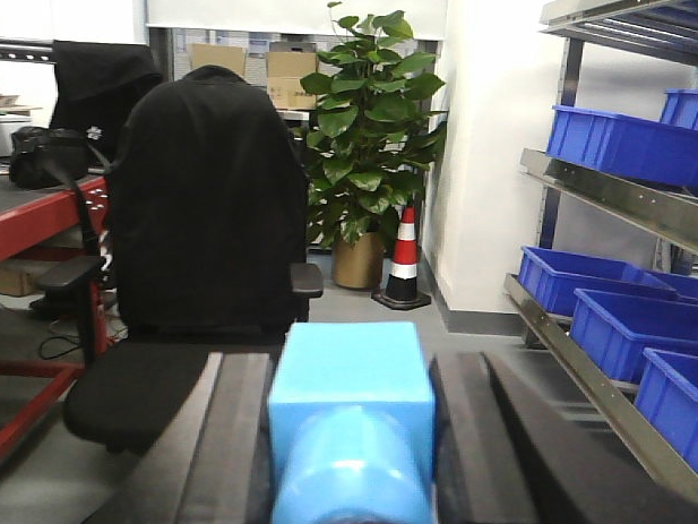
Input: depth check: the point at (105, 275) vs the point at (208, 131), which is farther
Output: The point at (105, 275).
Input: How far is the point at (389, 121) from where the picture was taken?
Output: 8.7 feet.
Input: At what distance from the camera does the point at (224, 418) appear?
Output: 0.3 feet.
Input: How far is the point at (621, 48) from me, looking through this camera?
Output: 6.7 feet.
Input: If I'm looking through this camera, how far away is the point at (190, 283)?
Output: 5.1 feet.
